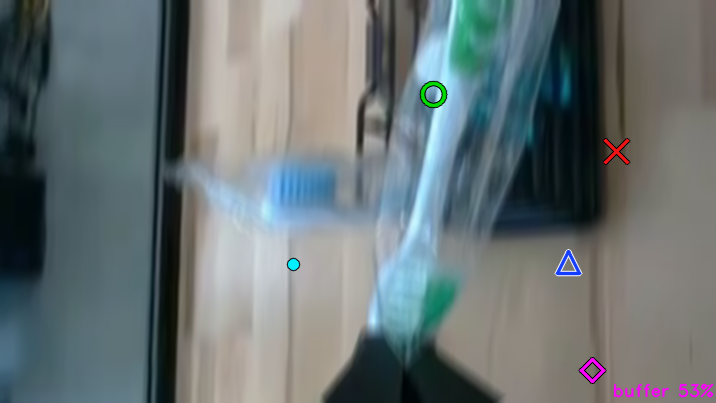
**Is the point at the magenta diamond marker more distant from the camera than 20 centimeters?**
yes

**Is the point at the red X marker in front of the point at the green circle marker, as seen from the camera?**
no

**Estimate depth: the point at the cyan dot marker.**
46.9 centimeters

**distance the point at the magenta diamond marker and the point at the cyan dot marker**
23.5 centimeters

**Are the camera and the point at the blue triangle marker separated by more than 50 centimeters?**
no

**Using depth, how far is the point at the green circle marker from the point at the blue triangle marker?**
25.2 centimeters

